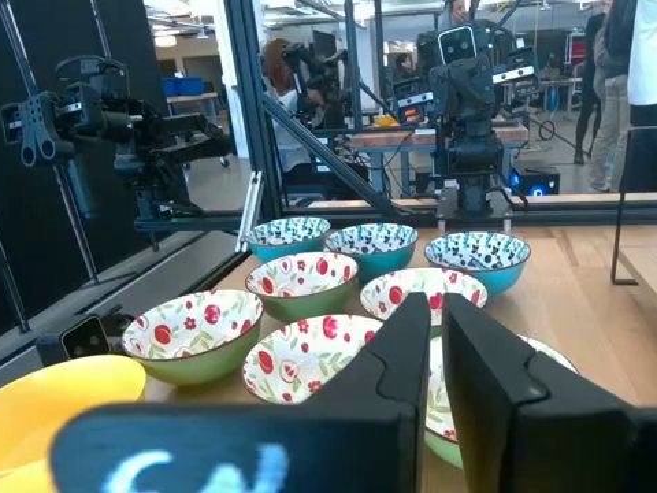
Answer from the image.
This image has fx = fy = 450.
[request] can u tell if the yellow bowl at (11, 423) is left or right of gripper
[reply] I'd say left.
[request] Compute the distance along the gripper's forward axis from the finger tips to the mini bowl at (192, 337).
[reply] Approx. 27.5 centimetres.
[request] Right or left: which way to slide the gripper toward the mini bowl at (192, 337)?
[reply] Left, judging by the image.
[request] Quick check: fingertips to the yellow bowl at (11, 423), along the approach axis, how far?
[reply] 15.8 centimetres from the fingertips.
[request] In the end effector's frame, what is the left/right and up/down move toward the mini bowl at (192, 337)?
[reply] In the end effector's frame, pointing the fingers straight at the mini bowl at (192, 337) calls for a shift of 20.8 centimetres to the left and 17.8 centimetres down.
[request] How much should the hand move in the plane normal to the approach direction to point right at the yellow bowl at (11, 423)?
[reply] Shift 29.0 centimetres to the left and 17.8 centimetres down.
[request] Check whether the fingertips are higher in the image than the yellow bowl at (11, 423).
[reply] Yes.
